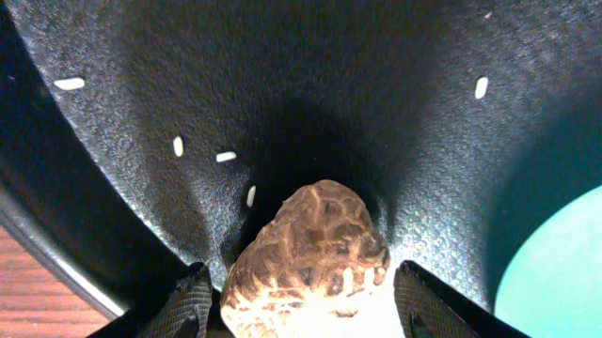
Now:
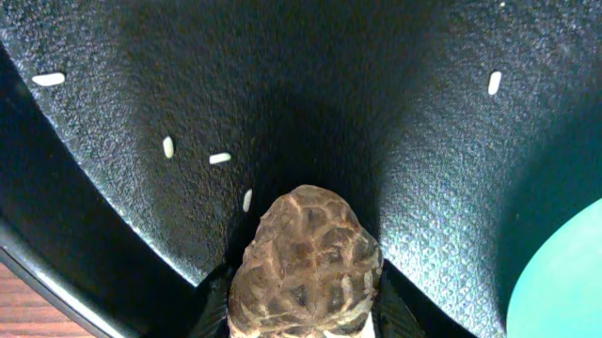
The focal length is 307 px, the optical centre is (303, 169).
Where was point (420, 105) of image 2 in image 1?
[412, 108]
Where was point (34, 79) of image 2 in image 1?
[56, 83]
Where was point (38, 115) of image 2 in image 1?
[59, 117]
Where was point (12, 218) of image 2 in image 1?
[37, 211]
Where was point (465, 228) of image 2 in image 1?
[455, 223]
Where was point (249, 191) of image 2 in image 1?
[253, 187]
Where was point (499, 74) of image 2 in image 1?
[485, 80]
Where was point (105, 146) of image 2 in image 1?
[120, 146]
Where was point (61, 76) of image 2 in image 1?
[81, 81]
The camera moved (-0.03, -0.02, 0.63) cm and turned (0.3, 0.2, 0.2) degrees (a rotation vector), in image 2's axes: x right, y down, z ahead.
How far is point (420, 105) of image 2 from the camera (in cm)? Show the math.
Same point in image 1: (412, 108)
Lens distortion: small
Corrected for the turn = (412, 108) rotated by (-0.3, -0.2, -0.2) degrees = (410, 109)
Parallax in x = 410 - 420 = -10 px
Pixels from centre = 410 - 303 = 107 px
Depth = (focal length * move right - pixels from centre * move ahead) / parallax = (307 * (-0.03) - 107 * 0.63) / (-10) = (-9.21 - 67.41) / (-10) = -76.62 / (-10) = 7.7 cm
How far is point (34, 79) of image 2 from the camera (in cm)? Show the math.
Same point in image 1: (56, 83)
Lens distortion: small
Corrected for the turn = (56, 83) rotated by (-0.3, -0.2, -0.2) degrees = (54, 85)
Parallax in x = 54 - 34 = 20 px
Pixels from centre = 54 - 303 = -249 px
Depth = (focal length * move right - pixels from centre * move ahead) / parallax = (307 * (-0.03) - (-249) * 0.63) / 20 = (-9.21 - (-156.87)) / 20 = 147.66 / 20 = 7.4 cm
